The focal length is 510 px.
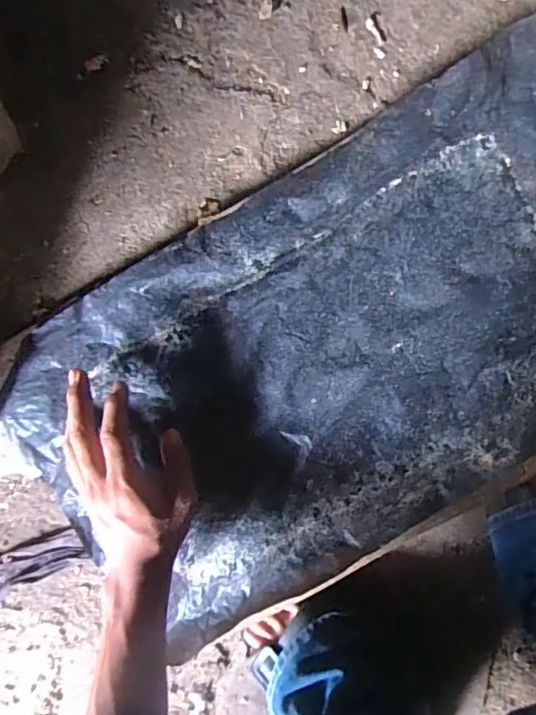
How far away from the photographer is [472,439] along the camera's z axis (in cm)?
43.3

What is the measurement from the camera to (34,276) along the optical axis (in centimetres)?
50.0

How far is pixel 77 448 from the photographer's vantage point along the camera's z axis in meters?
0.43

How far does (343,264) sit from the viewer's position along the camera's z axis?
446 mm

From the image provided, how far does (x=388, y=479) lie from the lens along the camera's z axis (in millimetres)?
456

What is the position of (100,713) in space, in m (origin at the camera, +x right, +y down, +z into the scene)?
(-0.117, 0.262, 0.388)

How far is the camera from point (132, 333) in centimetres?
48.2

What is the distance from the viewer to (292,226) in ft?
1.46

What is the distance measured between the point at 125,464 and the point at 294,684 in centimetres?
25.5

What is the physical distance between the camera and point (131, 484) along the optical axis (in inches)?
16.65

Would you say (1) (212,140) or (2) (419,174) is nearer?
(2) (419,174)

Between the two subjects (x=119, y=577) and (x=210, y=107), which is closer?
(x=119, y=577)

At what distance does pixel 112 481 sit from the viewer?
16.72 inches

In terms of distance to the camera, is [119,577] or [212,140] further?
[212,140]

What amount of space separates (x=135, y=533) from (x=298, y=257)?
26.0cm

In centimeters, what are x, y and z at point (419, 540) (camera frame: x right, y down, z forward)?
(15.7, 19.0, 49.6)

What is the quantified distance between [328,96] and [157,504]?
1.213 ft

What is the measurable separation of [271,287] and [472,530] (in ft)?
1.03

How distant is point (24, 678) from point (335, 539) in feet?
1.23

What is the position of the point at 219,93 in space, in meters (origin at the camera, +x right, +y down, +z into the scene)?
(-0.034, -0.222, 0.469)

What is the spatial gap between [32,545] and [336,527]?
30.2 centimetres
